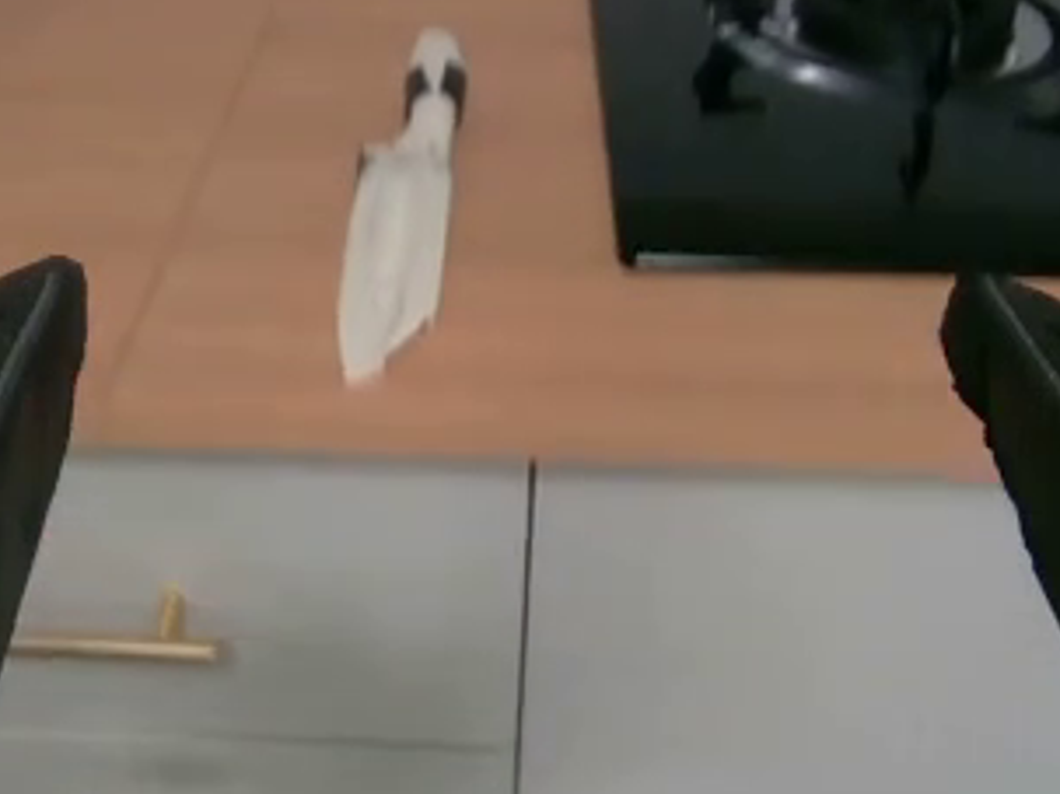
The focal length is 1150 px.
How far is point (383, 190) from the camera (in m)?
0.462
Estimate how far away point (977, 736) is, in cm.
51.3
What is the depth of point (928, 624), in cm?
43.6
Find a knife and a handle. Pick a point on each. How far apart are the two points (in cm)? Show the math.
Knife: at (400, 204), depth ≈ 45.6 cm
Handle: at (169, 645), depth ≈ 46.4 cm
Difference in the image plane ≈ 20.1 cm
Depth difference = 46.4 − 45.6 = 0.8 cm
Total distance = √(difference in the image plane² + depth difference²) = √(20.1² + 0.8²) = 20.1 cm
